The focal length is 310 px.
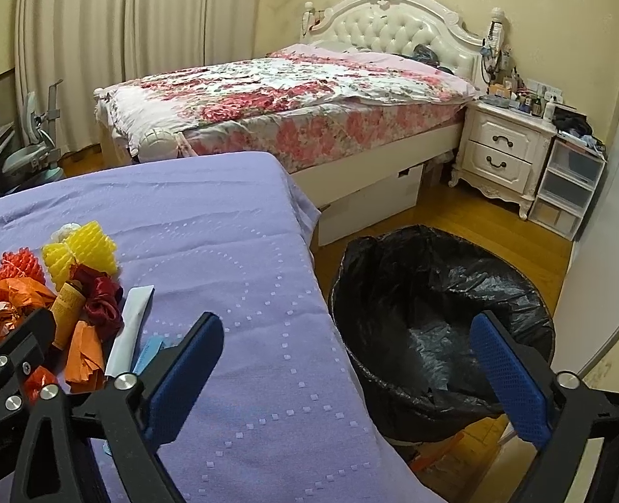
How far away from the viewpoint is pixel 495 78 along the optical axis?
151.6 centimetres

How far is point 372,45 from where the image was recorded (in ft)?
6.68

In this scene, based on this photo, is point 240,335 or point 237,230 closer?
point 240,335

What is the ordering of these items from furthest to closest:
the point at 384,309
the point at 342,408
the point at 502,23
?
1. the point at 502,23
2. the point at 384,309
3. the point at 342,408

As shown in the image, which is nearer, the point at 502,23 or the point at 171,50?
the point at 502,23

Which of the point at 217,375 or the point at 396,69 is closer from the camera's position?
the point at 217,375

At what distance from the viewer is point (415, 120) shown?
1209 millimetres

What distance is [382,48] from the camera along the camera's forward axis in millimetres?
1989

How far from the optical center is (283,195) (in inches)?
14.20

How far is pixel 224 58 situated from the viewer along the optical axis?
2678mm

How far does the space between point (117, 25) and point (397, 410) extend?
10.135 feet

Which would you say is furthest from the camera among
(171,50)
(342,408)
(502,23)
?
(171,50)

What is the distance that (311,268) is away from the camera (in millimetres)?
268

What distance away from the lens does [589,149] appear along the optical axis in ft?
3.43

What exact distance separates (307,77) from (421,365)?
4.119 feet

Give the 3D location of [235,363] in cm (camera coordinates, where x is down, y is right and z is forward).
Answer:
(7.1, -4.8, 18.9)

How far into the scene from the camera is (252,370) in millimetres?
185

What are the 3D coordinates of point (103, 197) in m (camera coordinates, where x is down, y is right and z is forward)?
(-0.067, -0.290, 0.365)

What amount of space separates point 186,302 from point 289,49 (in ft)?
8.64

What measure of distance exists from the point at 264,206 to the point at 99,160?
2.66 metres

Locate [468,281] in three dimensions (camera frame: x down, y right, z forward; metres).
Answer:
(0.044, 0.218, 0.395)

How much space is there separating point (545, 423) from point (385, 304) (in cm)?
39.0

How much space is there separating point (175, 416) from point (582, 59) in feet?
7.37
